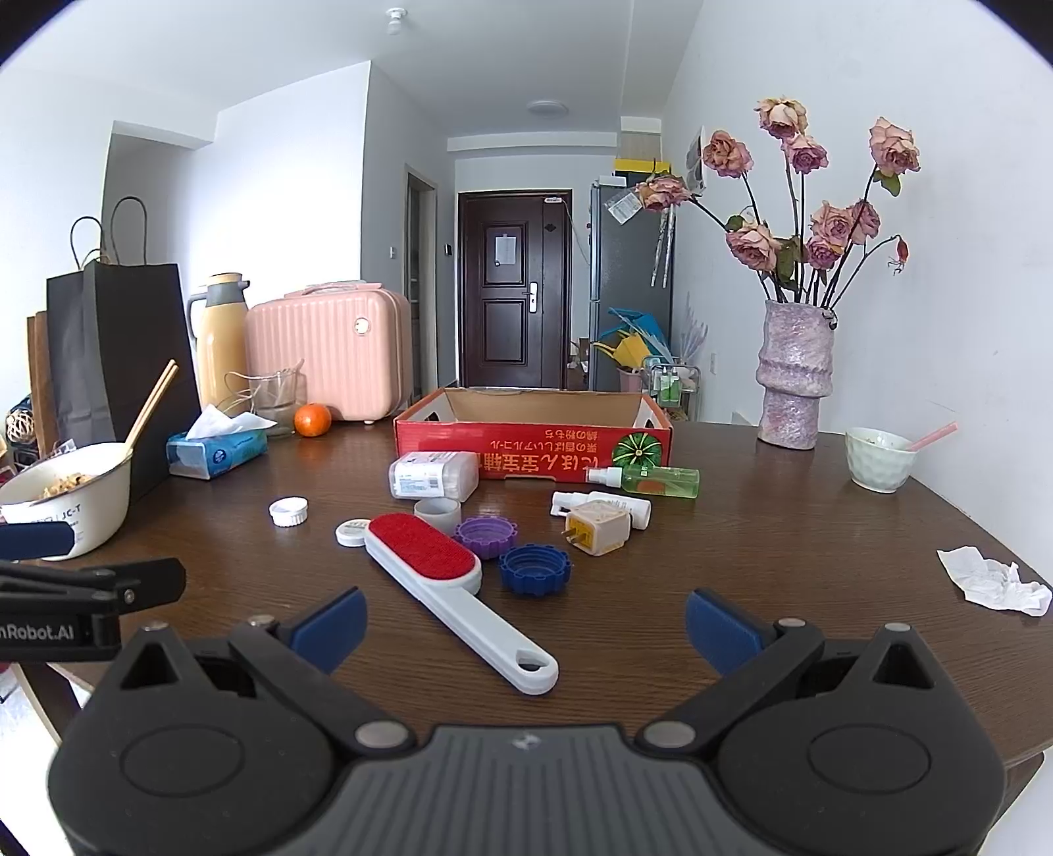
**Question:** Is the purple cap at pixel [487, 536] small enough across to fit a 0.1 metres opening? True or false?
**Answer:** true

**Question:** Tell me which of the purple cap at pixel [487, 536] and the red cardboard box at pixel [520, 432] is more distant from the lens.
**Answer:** the red cardboard box

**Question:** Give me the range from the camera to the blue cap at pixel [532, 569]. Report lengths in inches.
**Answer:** 14.4 inches

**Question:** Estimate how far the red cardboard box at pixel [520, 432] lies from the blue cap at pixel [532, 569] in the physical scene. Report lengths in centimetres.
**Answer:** 22.4 centimetres

